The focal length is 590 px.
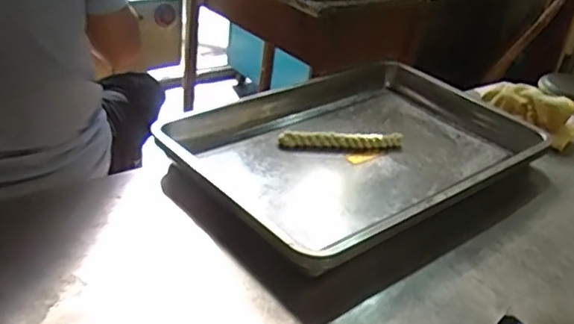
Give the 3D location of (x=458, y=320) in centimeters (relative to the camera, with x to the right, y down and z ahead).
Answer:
(21.3, 19.6, 73.0)

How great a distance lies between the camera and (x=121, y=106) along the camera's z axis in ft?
4.401

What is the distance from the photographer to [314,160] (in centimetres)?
102.9

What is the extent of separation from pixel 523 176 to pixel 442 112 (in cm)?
23.7

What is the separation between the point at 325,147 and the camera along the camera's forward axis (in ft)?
3.515

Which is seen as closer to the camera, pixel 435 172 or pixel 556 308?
pixel 556 308

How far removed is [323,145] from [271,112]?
0.138 metres

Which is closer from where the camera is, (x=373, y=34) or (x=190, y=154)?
(x=190, y=154)

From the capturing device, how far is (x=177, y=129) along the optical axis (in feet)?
3.190

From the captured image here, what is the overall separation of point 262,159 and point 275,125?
0.430ft

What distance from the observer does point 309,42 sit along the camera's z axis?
155.6 centimetres

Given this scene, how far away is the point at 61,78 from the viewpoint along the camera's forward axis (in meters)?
0.951

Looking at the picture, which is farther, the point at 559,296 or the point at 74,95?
the point at 74,95

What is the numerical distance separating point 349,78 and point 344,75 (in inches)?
0.66

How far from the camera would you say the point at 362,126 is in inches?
46.07

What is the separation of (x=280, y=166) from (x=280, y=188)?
5.7cm

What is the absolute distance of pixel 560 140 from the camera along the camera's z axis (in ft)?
3.823

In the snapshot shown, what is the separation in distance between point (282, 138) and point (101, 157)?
34.6 cm

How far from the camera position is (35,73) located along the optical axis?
0.927 m

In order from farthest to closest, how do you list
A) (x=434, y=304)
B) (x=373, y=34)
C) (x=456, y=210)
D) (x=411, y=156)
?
(x=373, y=34), (x=411, y=156), (x=456, y=210), (x=434, y=304)

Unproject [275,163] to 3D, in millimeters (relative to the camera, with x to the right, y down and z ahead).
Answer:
(-20, 3, 1015)

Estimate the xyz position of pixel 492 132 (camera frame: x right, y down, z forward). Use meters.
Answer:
(0.416, -0.060, 1.194)

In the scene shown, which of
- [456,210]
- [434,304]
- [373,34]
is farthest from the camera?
[373,34]
